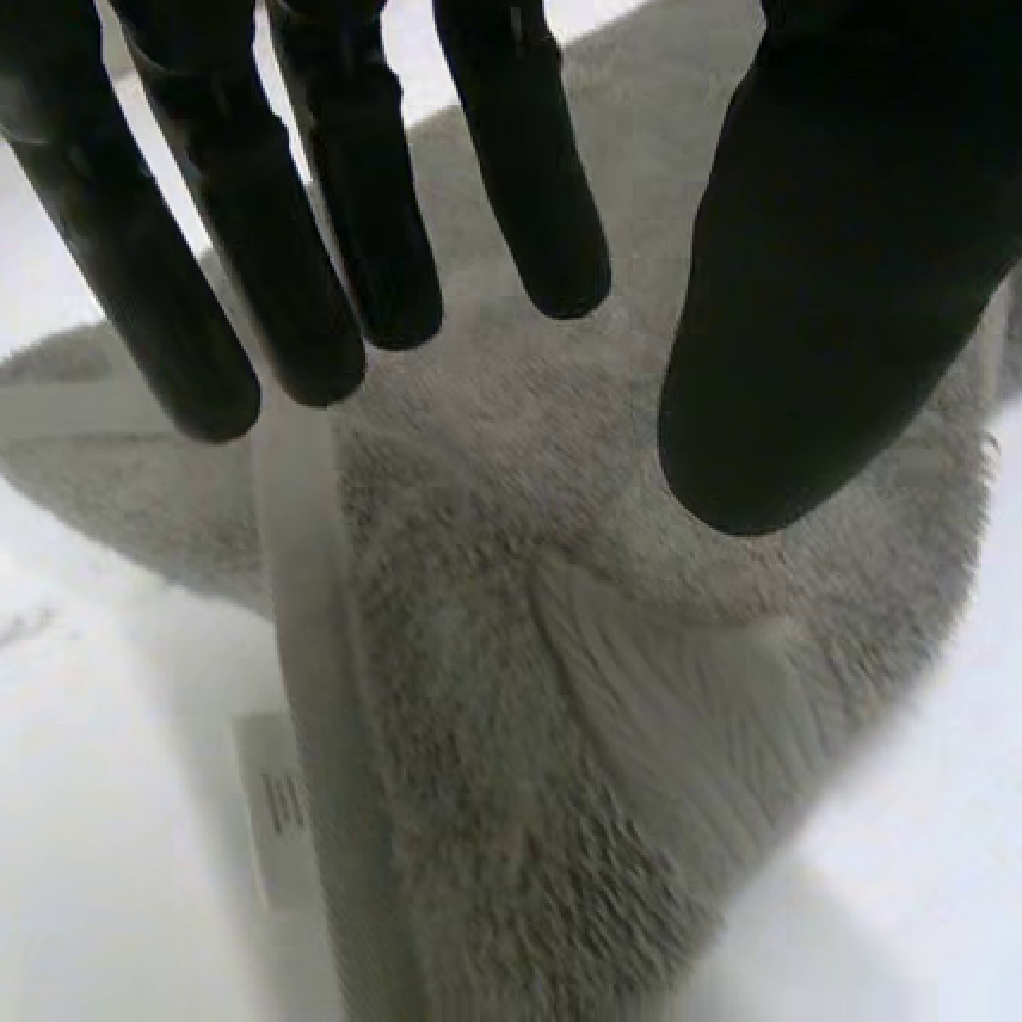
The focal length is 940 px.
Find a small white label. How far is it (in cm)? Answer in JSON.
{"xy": [266, 736], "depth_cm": 22.0}
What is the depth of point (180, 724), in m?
0.228
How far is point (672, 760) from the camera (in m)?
0.185
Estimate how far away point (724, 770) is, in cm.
18.2
